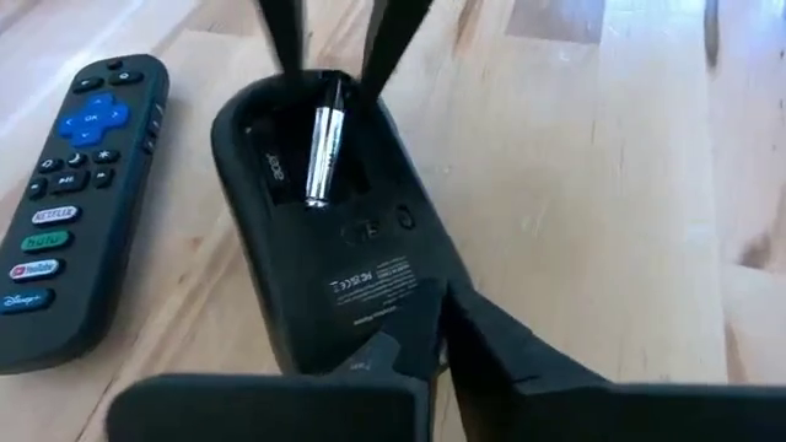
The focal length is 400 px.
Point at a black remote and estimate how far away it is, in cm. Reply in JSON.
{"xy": [66, 241], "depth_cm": 13.2}
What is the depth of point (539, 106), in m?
0.171
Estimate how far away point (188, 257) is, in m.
0.146
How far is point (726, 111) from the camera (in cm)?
16.2
